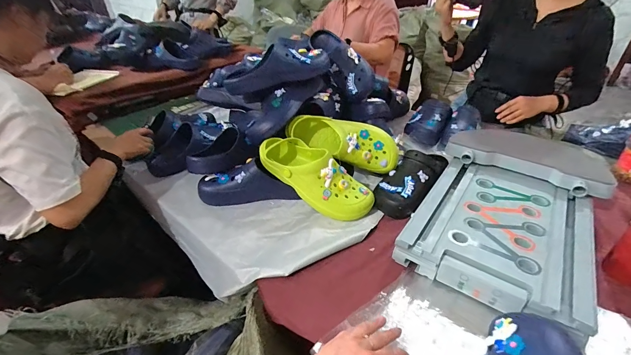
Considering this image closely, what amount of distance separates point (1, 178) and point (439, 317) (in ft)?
2.768

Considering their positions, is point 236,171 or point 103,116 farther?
point 103,116

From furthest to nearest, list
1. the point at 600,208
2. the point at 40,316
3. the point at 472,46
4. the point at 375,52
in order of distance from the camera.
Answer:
1. the point at 375,52
2. the point at 472,46
3. the point at 600,208
4. the point at 40,316

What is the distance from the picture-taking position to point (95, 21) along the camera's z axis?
88.11 inches

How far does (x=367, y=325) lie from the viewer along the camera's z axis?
452 millimetres

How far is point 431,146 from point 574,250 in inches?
21.08

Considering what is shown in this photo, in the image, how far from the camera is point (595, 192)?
2.124 feet

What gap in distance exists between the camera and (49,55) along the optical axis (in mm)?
1221

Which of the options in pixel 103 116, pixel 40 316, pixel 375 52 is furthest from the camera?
pixel 375 52

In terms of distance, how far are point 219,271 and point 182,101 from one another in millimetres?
965

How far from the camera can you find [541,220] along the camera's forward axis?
0.613 meters

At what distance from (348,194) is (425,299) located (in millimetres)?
276

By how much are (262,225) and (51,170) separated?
1.406 ft

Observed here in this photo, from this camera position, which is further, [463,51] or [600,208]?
[463,51]

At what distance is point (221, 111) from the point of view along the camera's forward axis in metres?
1.236

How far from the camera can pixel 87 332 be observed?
2.093 ft

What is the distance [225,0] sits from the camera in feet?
6.837

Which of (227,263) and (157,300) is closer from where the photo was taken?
(227,263)

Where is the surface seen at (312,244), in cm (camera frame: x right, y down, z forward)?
(-0.6, 13.9, 63.3)

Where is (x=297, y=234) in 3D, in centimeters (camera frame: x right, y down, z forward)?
(-3.8, 12.4, 66.7)

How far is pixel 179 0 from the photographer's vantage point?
6.919ft

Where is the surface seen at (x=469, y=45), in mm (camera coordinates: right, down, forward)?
(666, -571, 1325)

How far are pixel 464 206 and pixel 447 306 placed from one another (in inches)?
8.89
